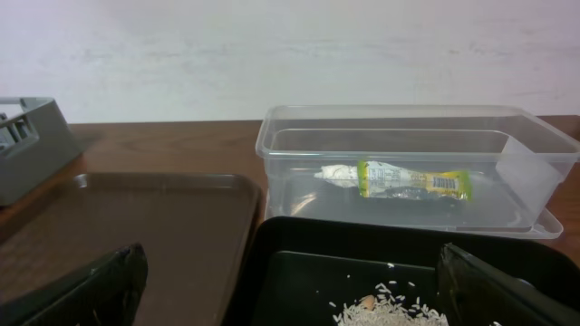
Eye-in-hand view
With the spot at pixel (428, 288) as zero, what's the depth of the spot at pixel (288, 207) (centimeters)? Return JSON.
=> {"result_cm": 7.4}
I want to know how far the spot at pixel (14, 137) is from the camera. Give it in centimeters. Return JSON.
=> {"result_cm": 41.5}
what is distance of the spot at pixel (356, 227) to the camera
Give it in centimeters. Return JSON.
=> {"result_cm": 28.5}
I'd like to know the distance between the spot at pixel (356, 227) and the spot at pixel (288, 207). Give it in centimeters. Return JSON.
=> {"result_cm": 8.7}
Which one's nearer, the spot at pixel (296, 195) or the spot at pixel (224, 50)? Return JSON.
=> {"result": "spot at pixel (296, 195)"}
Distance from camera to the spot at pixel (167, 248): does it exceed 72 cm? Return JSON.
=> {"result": false}
